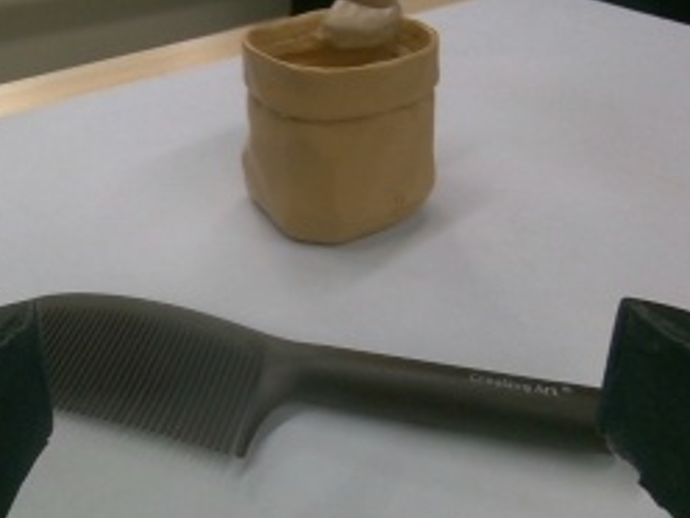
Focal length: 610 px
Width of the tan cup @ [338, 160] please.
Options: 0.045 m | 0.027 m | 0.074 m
0.074 m
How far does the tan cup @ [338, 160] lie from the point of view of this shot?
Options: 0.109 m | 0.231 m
0.231 m
